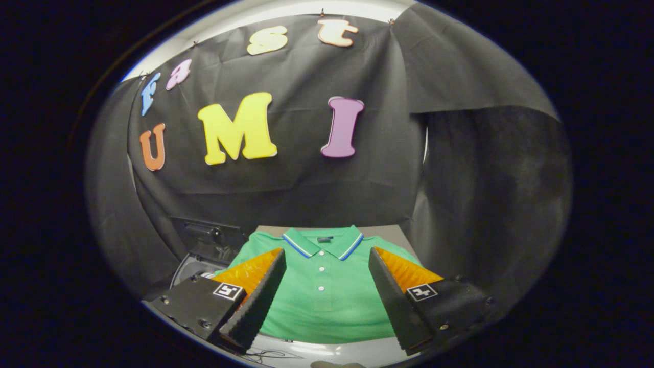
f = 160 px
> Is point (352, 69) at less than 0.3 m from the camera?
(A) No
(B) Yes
A
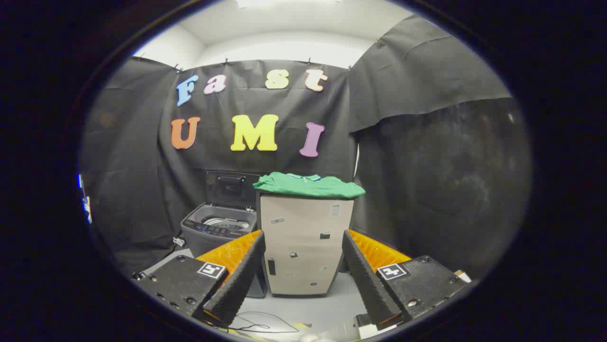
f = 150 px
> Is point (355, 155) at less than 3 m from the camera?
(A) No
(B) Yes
B
